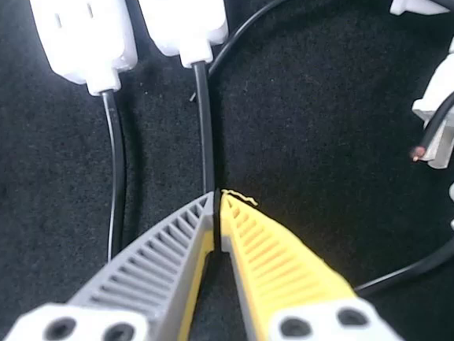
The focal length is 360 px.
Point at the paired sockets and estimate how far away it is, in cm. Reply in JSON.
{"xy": [183, 2], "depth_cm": 12.4}
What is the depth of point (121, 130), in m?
0.135
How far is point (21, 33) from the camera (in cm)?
14.7
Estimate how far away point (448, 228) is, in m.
0.131
